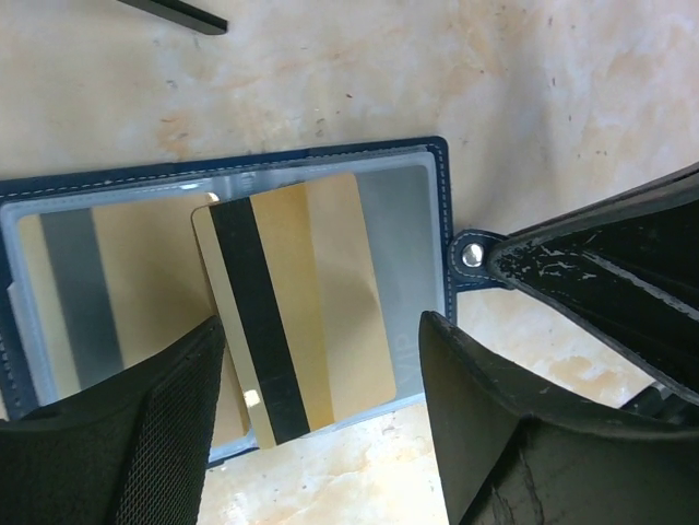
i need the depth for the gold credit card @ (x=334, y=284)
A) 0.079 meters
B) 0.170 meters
B) 0.170 meters
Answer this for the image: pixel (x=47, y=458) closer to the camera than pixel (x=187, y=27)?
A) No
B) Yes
B) Yes
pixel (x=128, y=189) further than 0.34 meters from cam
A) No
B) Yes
A) No
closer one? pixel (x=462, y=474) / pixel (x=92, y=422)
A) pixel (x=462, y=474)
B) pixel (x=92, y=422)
B) pixel (x=92, y=422)
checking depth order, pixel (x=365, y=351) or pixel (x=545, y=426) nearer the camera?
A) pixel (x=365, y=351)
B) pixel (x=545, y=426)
B) pixel (x=545, y=426)
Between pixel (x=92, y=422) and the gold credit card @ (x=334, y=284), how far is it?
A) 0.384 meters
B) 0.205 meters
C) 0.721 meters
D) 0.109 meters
D) 0.109 meters
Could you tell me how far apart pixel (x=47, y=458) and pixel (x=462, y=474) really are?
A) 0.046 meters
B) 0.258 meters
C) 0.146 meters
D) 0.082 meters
D) 0.082 meters
